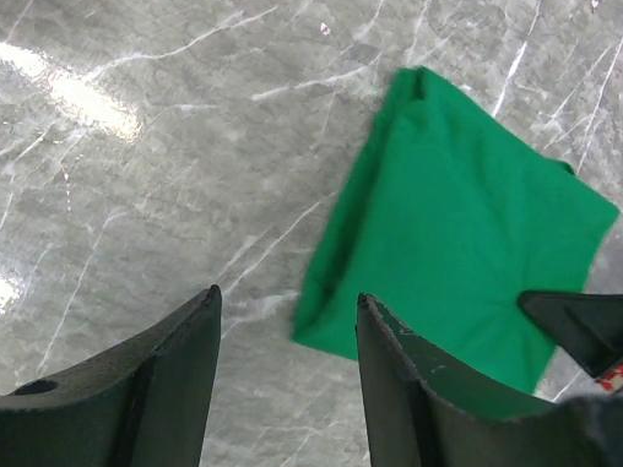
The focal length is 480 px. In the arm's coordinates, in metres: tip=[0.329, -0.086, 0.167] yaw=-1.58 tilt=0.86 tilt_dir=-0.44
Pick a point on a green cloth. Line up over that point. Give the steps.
Green cloth: pixel (454, 220)
Spot straight below the gripper: (186, 245)
Offset right in the image ≈ 0.185 m
Offset up in the image ≈ 0.014 m
Image right, in the arm's axes = (cos(yaw), sin(yaw)) = (cos(-1.58), sin(-1.58)) = (-0.009, -1.000)
Image up, in the arm's axes = (-sin(yaw), cos(yaw)) = (1.000, -0.009)
Move = offset right * image right + offset up * image up = 0.185 * (-0.009, -1.000) + 0.014 * (1.000, -0.009) = (0.012, -0.185) m
Goal = tip + move = (0.329, -0.086) + (0.012, -0.185) = (0.341, -0.271) m
Distance to move = sqrt(0.012^2 + (-0.185)^2) = 0.185 m
Lined up already (within 0.02 m)? 0.185 >= 0.02, so no
